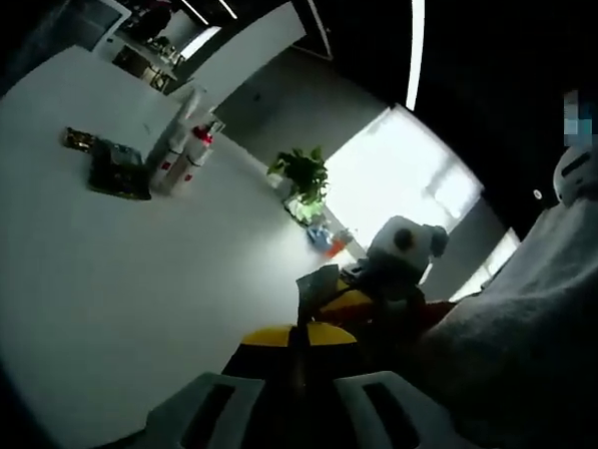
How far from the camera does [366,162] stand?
8.383 feet

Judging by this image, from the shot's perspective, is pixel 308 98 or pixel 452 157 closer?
pixel 452 157

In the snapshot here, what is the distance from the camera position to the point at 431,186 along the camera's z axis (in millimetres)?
2271

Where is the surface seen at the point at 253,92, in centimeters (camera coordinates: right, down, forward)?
(-76.5, -223.3, 305.1)

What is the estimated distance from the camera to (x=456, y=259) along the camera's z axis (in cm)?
207.1

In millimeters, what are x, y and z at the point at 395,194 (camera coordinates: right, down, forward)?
(1184, -366, 2416)

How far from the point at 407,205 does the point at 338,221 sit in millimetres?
895

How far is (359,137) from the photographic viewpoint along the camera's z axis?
2593mm

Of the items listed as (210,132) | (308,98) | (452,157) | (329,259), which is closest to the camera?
(210,132)

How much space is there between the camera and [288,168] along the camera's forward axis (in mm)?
1221

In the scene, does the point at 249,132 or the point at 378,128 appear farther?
the point at 249,132

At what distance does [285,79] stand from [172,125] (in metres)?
3.46

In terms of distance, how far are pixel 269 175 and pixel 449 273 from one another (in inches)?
91.80

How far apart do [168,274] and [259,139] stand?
3058 mm

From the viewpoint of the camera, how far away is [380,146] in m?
2.51

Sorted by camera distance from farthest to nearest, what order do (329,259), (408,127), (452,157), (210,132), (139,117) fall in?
1. (408,127)
2. (452,157)
3. (329,259)
4. (139,117)
5. (210,132)

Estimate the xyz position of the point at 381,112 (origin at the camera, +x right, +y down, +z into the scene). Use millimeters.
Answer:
(1144, -1562, 2517)

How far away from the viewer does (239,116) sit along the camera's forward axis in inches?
120.96

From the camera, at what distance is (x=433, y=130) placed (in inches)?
89.19

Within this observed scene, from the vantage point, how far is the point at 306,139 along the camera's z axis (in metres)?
2.78

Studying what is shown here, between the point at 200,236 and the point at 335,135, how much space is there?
2.71 meters

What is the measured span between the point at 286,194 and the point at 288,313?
875 millimetres

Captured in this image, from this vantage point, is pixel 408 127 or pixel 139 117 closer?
pixel 139 117
